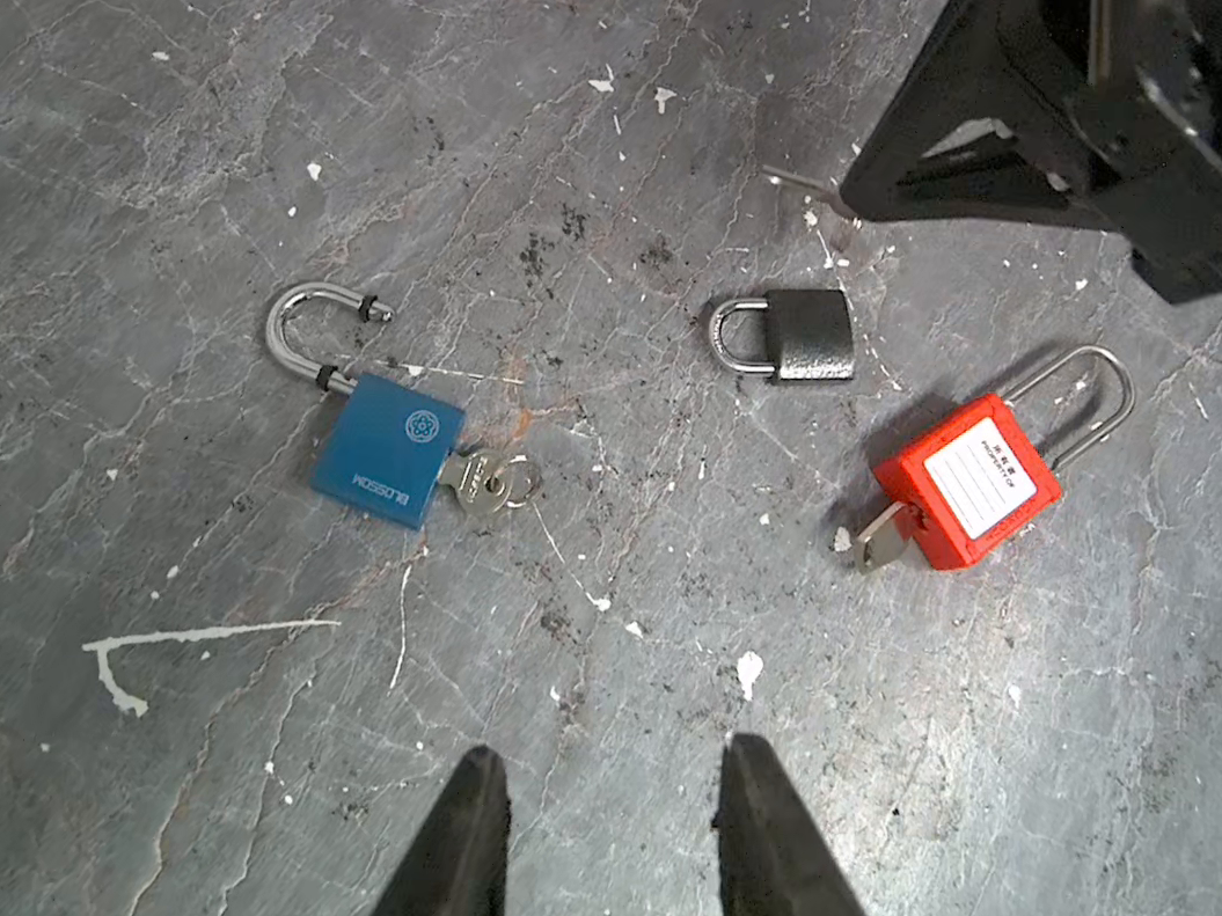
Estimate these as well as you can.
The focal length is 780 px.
> If the blue padlock at 388,459 is nudged a bit to the right in the camera view, does the horizontal gap between it and the red padlock at 967,483 shrink?
(a) yes
(b) no
a
> For someone standing across from the camera and looking straight back at it, is the silver key at 496,483 to the left or right of the black padlock at 805,314?
(a) right
(b) left
a
> Which direction should a lid resting on the red padlock at 967,483 be shifted in the image to cover the silver key at 496,483 instead, right or left?
(a) right
(b) left
b
> Suppose a toy car drives from the black padlock at 805,314 straight to the photo's left side. Does it have to cross the middle of the photo?
(a) yes
(b) no
a
> Which side edge, right or left, would the blue padlock at 388,459 leave the frame through if it took the longest horizontal path out?
(a) right
(b) left
a
